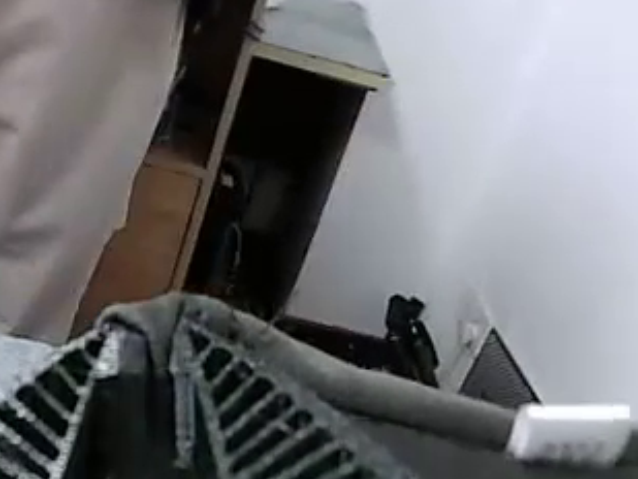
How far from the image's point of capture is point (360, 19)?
1631 millimetres

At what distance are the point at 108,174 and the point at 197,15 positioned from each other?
18.3cm

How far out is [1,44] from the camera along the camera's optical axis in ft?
2.725

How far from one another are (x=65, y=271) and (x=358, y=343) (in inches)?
36.82

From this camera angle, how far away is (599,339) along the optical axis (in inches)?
51.52

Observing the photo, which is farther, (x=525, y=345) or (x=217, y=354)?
(x=525, y=345)

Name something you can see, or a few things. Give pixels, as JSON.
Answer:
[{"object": "small white label", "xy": [568, 432]}]

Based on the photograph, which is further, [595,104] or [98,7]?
[595,104]

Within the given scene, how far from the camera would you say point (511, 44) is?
1.566m

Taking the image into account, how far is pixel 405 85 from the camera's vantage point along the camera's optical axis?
1.665 metres

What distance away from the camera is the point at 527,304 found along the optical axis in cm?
151.5

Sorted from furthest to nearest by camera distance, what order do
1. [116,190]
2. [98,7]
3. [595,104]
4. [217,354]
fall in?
1. [595,104]
2. [116,190]
3. [98,7]
4. [217,354]

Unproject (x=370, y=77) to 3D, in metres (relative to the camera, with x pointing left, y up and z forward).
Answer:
(-0.077, 0.242, 1.412)

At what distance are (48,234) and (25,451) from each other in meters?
0.871

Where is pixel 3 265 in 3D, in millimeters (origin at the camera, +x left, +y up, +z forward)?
(328, -28, 951)

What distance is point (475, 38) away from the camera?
1590mm

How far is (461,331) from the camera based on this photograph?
1.719 m

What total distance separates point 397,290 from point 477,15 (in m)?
0.524
